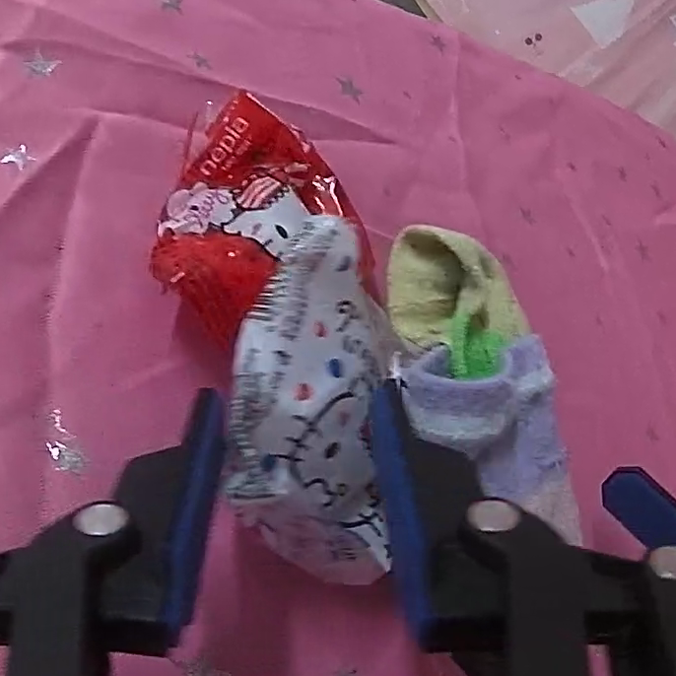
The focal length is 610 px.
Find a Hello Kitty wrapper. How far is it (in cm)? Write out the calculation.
Location: (310, 342)
Endpoints: (232, 398), (369, 400)
Span in the image = sqrt((369 - 232)**2 + (400 - 398)**2) = 137 px
True span ~ 2.7 cm
Distance from the camera = focal length * true span / span in the image = 610 * 2.7 / 137 = 12.0 cm
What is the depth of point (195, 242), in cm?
14.3
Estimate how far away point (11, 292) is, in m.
0.141
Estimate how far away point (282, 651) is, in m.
0.125
